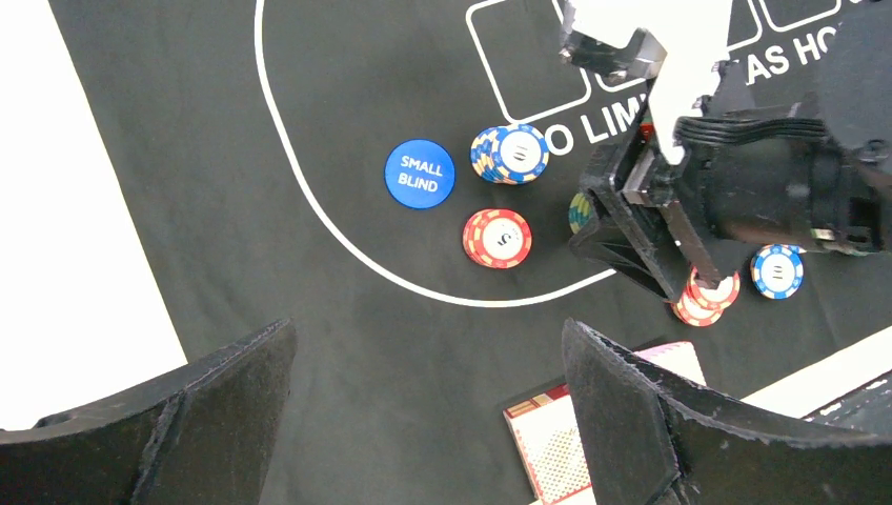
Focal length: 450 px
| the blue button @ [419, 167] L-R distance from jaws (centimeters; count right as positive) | -1.5 |
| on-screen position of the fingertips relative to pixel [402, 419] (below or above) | above |
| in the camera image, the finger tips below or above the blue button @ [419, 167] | below |
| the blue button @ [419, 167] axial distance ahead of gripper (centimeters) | 17.4 |
